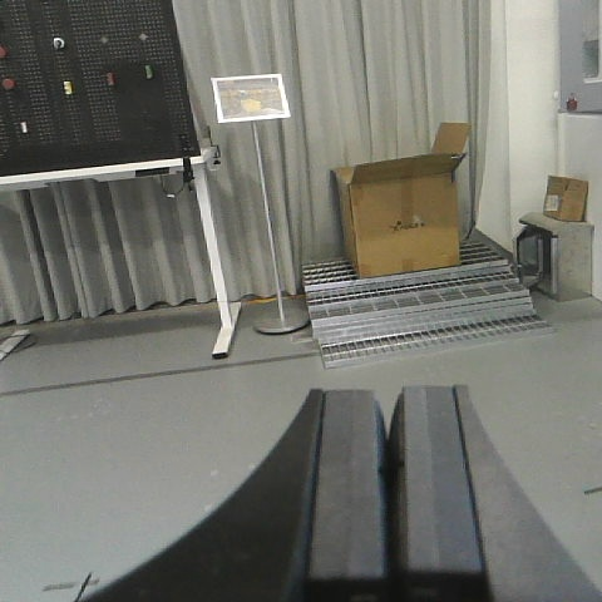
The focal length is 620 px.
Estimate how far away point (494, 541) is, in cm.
7.9
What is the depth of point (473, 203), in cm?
337.8
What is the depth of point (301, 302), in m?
3.164
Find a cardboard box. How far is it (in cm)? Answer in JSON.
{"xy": [567, 193], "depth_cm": 286.6}
